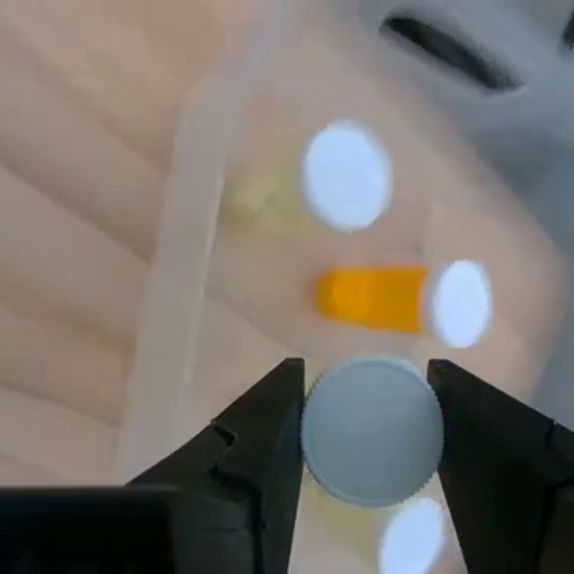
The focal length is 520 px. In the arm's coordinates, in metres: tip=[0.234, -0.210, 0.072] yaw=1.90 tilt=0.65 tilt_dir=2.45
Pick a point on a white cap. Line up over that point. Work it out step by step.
White cap: at (372, 429)
Going straight down, the gripper lands at: (215, 334)
Gap right in the picture: about -0.009 m, after correcting for the viewing angle (in raw pixels, the point is right of the landing spot)
Gap up in the picture: about -0.005 m
Picture right, in the arm's axes = (cos(yaw), sin(yaw)) = (cos(1.90), sin(1.90)) = (-0.323, 0.946)
Picture up, in the arm's axes = (-sin(yaw), cos(yaw)) = (-0.946, -0.323)
Move = gap right * picture right + gap up * picture up = -0.009 * (-0.323, 0.946) + (-0.005) * (-0.946, -0.323) = (0.008, -0.007) m
Goal = tip + move = (0.234, -0.210) + (0.008, -0.007) = (0.242, -0.217) m
Length of the move = sqrt(0.008^2 + (-0.007)^2) = 0.011 m
Already lined up (within 0.02 m)? 0.011 < 0.02, so yes
